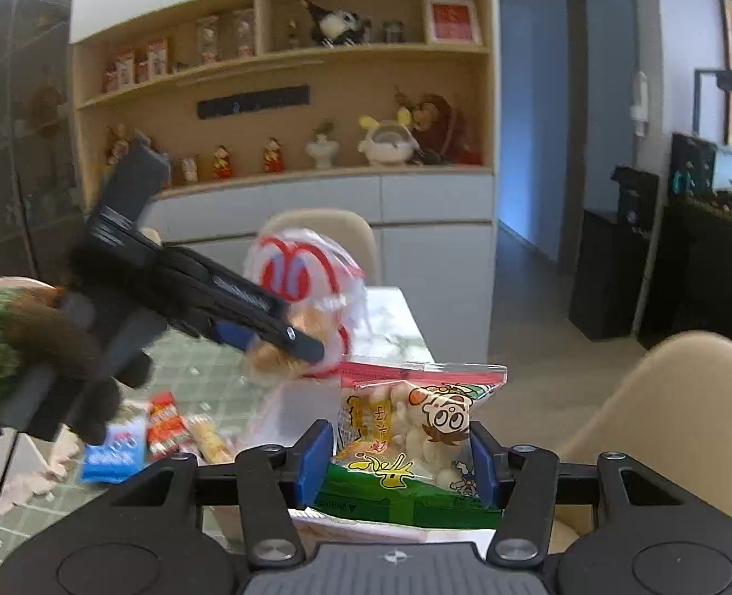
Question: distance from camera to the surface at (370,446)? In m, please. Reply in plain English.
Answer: The z-distance from the camera to the surface at (370,446) is 0.128 meters.

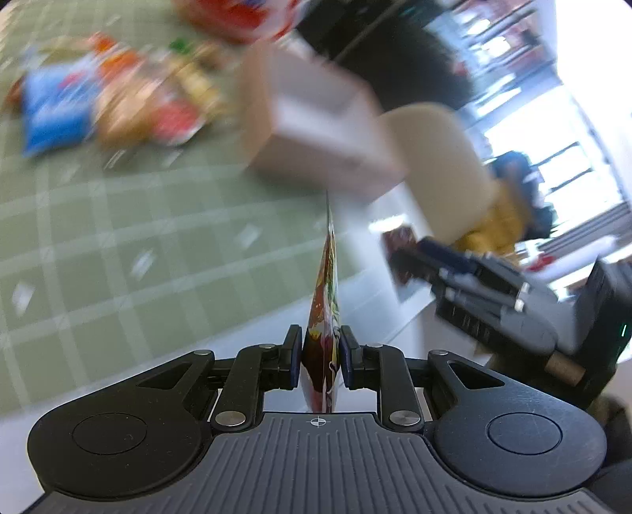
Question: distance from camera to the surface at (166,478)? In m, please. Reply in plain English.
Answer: The z-distance from the camera to the surface at (166,478) is 0.039 meters.

